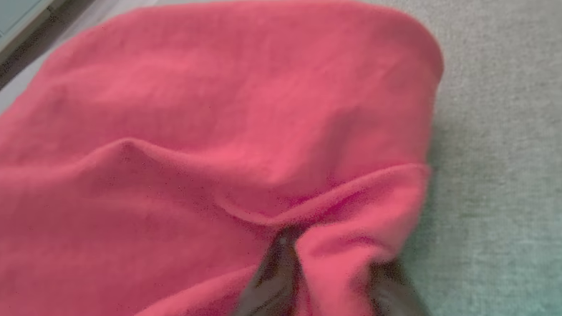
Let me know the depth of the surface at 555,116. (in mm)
It's 83 mm away.
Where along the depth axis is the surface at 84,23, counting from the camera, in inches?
Roughly 83.6 in.
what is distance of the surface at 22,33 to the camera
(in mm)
2057 mm.
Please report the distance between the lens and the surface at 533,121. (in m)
Roughly 0.085 m.
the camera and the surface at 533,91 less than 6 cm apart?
no
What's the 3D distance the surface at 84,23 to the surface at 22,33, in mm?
Close to 300 mm.
